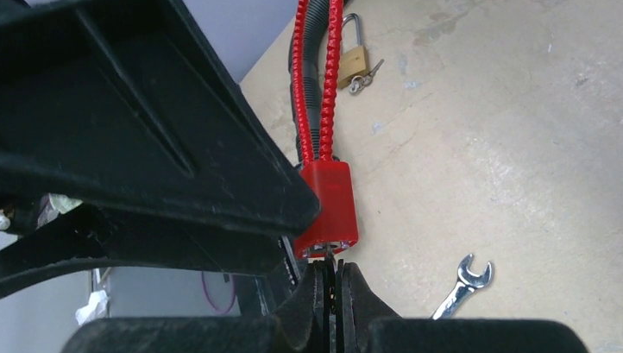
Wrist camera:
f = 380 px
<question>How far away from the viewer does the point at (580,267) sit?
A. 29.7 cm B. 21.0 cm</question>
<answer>A</answer>
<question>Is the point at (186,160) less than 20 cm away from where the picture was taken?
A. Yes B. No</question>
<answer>A</answer>
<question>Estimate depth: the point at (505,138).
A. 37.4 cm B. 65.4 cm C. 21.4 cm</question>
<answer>A</answer>
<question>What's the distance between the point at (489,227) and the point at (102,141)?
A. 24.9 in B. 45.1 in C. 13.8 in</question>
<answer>C</answer>
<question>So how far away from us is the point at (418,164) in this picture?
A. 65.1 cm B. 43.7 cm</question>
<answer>B</answer>
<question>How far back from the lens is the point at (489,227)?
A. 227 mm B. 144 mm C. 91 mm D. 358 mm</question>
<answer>D</answer>
